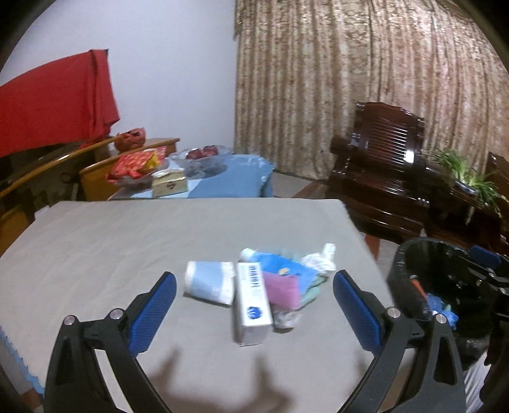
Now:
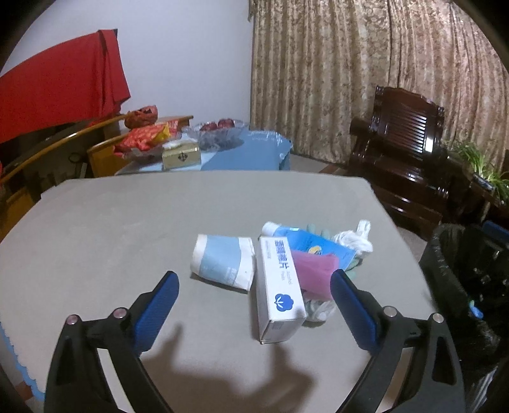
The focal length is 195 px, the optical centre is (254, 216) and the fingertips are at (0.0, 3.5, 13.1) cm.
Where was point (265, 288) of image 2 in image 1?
[240, 303]
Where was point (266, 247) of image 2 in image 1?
[241, 271]
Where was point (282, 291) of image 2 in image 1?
[253, 305]
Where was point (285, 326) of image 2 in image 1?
[256, 330]
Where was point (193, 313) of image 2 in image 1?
[184, 323]
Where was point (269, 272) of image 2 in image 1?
[244, 290]
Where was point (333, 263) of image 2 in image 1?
[294, 283]
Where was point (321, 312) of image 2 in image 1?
[287, 320]
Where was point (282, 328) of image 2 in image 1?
[255, 332]
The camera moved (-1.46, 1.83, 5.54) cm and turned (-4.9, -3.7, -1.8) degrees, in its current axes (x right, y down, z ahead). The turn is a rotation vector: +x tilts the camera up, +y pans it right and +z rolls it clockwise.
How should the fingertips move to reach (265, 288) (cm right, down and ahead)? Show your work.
Same point in image 1: (240, 303)
Lens distortion: too large to triangulate
Depth ≈ 16.4 cm
Right of the camera ≈ 0.9 cm
Down from the camera ≈ 6.4 cm
Offset = (right, down, depth) − fingertips = (0.9, 6.4, 16.4) − (0.0, 3.5, 13.1) = (0.9, 2.9, 3.3) cm
Would the fingertips close on that exact spot? no
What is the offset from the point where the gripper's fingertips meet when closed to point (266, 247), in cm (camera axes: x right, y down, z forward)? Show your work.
Same point in image 1: (241, 271)
Lens distortion: small
Without the rotation = (241, 271) rotated by (4.9, 3.7, 1.8) degrees = (252, 253)
Disparity in x = 252 − 266 = -14 px
Pixels from centre = 252 − 254 = -2 px
Depth = (focal length × move right − pixels from centre × move ahead) / disparity = (195 × (-1.46) − (-2) × 5.54) / (-14) = (-284.7 − (-11.08)) / (-14) = -273.62 / (-14) = 19.5 cm
Right of the camera = (x − centre x) × depth / focal length = (266 − 254) × 19.5 / 195 = 1.2 cm
Down from the camera = (y − centre y) × depth / focal length = (247 − 216) × 19.5 / 195 = 3.1 cm
Offset = (right, down, depth) − fingertips = (1.2, 3.1, 19.5) − (0.0, 3.5, 13.1) = (1.2, -0.4, 6.4) cm
Would the fingertips close on that exact spot? no
